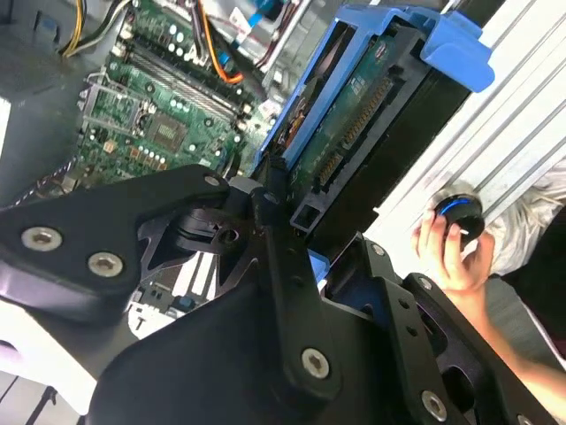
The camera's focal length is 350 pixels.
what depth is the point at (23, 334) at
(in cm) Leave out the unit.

6.3

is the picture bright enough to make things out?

yes, it's brightly lit

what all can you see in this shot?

a black gripper, a green circuit board, a blue bracket holding a black drive-like part, some cables, and a hand on a round black knob with a blue light.

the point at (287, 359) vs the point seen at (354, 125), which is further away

point seen at (354, 125)

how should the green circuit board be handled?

hold it by the edges and avoid touching the chips or contacts.

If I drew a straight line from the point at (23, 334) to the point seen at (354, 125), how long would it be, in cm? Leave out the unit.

9.6

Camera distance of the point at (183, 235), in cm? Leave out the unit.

10.3

